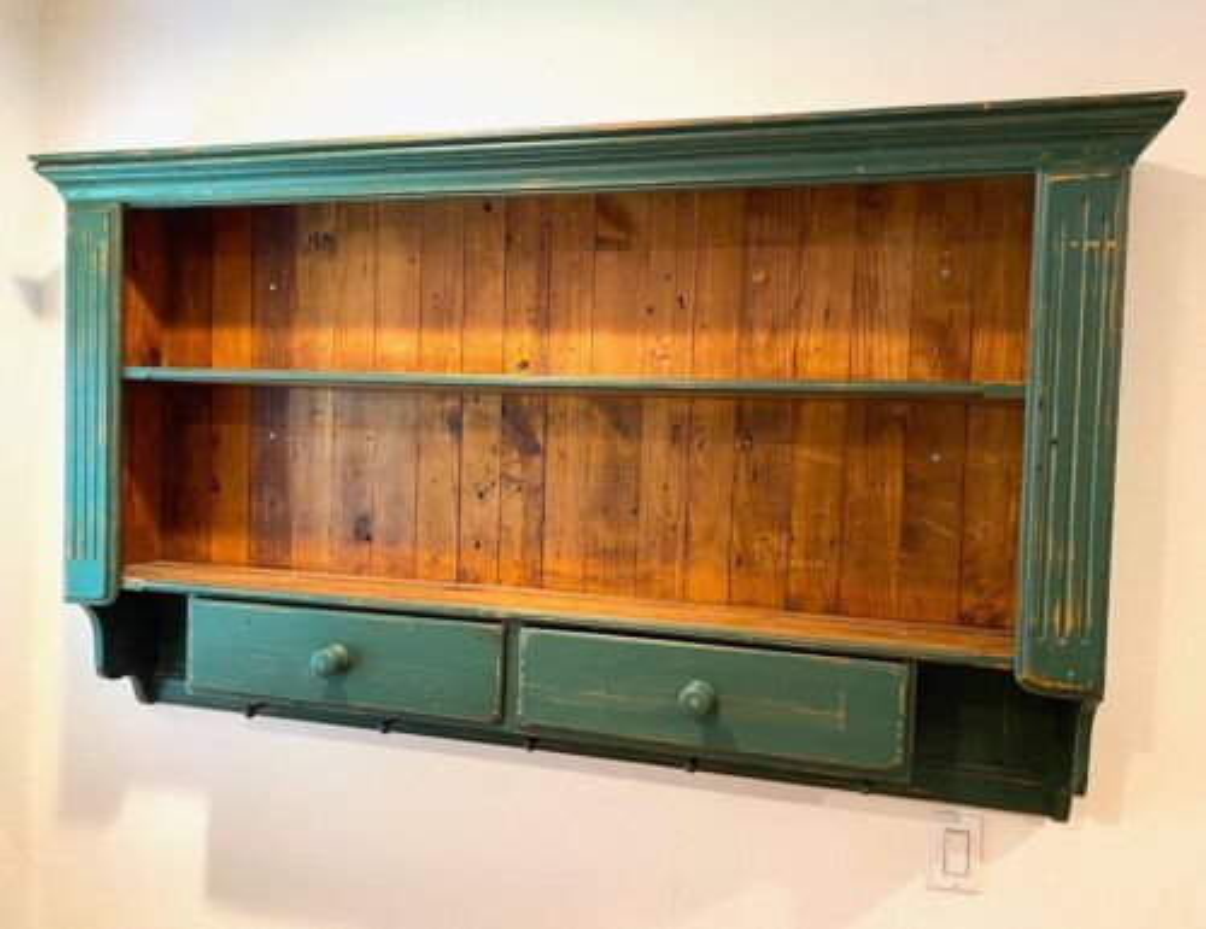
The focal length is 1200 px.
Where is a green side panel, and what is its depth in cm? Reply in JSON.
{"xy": [1072, 433], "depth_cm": 153.6}
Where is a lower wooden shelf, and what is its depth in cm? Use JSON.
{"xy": [580, 614], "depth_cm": 171.8}
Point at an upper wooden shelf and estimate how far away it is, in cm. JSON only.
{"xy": [572, 387], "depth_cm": 173.9}
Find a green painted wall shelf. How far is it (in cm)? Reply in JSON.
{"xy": [633, 633], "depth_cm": 170.1}
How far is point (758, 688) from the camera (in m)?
1.651
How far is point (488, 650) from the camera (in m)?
1.745
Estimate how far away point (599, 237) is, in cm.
186.6
